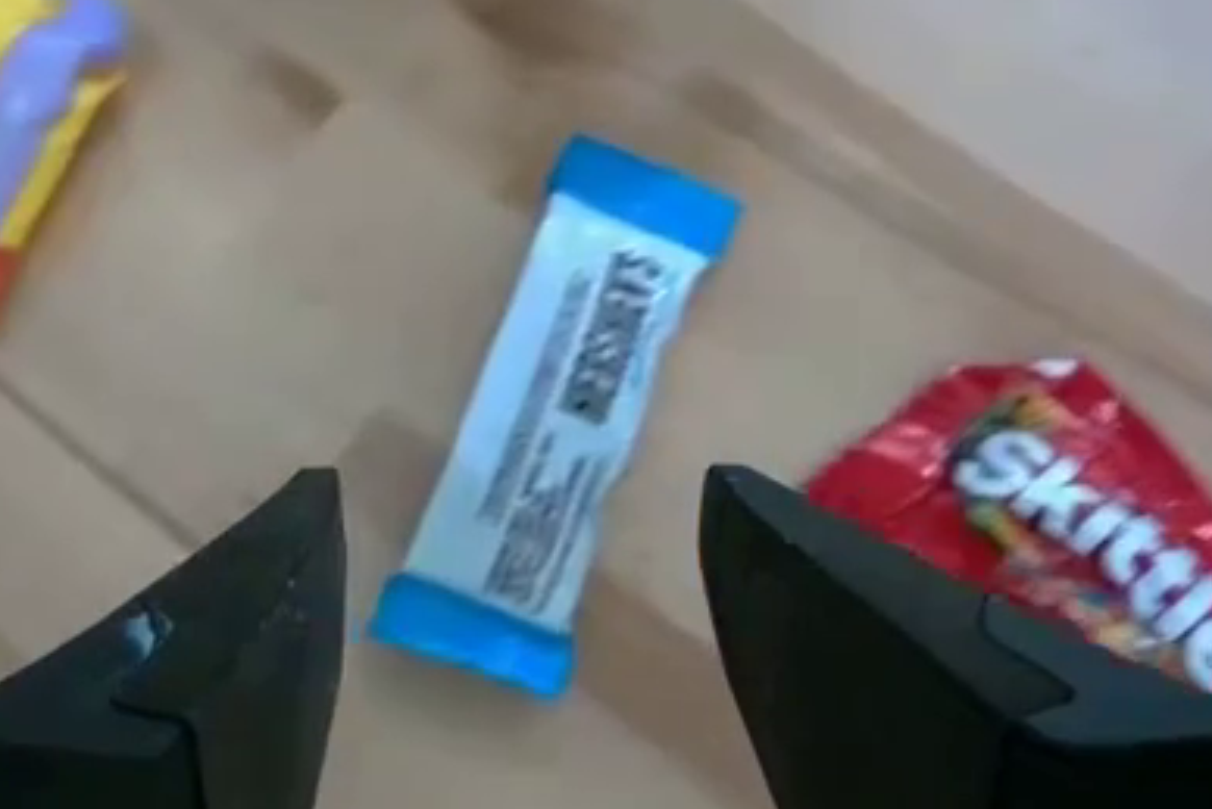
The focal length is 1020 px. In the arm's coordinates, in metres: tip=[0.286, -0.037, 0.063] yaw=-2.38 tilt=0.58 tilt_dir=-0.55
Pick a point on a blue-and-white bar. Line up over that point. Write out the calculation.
Blue-and-white bar: at (554, 423)
Where the gripper would land: (580, 533)
Gap right in the image ≈ -0.004 m
Gap up in the image ≈ 0.018 m
Image right, in the arm's axes = (cos(yaw), sin(yaw)) = (cos(-2.38), sin(-2.38)) = (-0.724, -0.690)
Image up, in the arm's axes = (-sin(yaw), cos(yaw)) = (0.690, -0.724)
Move = gap right · image right + gap up · image up = -0.004 · (-0.724, -0.690) + 0.018 · (0.690, -0.724) = (0.015, -0.010) m
New position = tip + move = (0.286, -0.037) + (0.015, -0.010) = (0.301, -0.047) m
Length of the move = √(0.015² + (-0.010)²) = 0.018 m
Already lined up (within 0.02 m)? 0.018 < 0.02, so yes
